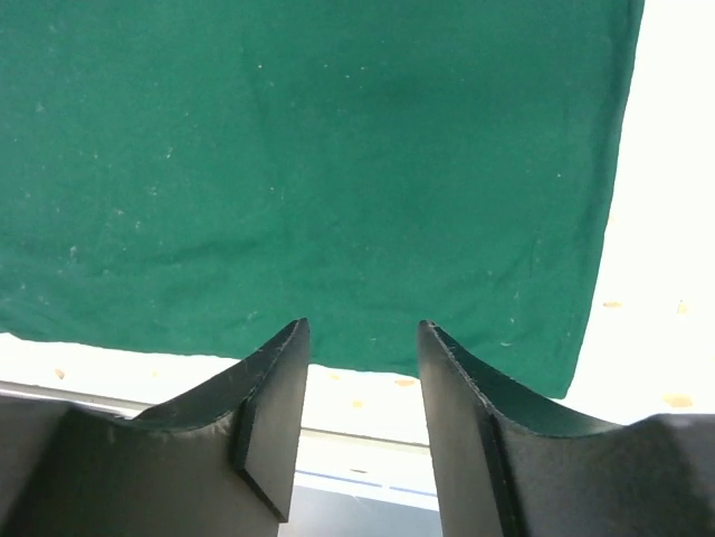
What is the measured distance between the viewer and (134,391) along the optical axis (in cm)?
47.1

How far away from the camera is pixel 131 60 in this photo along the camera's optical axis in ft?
0.795

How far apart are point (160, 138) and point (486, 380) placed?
0.256 metres

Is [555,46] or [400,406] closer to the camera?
[555,46]

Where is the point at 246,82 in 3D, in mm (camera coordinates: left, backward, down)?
(64, -233, -103)

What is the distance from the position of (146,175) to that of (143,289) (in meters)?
0.108

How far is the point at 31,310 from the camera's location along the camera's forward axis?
16.42 inches

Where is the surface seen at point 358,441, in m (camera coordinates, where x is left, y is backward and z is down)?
(0.008, -0.417, 0.157)

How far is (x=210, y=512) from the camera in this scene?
0.064 meters

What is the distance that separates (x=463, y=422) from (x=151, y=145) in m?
0.267

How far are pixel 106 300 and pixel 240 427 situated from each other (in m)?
0.369

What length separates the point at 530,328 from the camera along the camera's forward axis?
276mm

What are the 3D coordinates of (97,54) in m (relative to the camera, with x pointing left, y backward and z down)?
(0.151, -0.245, -0.124)

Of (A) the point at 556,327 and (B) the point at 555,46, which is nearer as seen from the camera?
(B) the point at 555,46

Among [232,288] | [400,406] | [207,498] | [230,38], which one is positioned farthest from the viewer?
[400,406]

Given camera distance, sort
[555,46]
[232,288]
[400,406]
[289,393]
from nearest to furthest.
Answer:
[289,393] < [555,46] < [232,288] < [400,406]

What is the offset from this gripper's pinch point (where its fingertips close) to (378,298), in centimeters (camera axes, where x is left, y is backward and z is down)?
(-0.9, -14.9, -0.3)

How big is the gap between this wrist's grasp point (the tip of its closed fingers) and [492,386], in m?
0.067

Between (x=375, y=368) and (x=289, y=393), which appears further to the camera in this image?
(x=375, y=368)

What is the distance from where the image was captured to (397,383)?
353mm

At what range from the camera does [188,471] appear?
52 millimetres

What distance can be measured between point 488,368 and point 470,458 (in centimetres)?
2.5

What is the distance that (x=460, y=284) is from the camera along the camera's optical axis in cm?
27.5

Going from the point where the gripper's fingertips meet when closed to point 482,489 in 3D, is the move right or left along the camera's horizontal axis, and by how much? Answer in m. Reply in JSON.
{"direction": "right", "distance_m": 0.020}

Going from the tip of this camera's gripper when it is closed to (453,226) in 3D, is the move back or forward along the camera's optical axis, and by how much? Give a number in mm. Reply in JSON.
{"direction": "forward", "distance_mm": 105}

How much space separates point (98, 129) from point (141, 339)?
0.639ft

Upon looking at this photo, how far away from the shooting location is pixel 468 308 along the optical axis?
0.926 feet
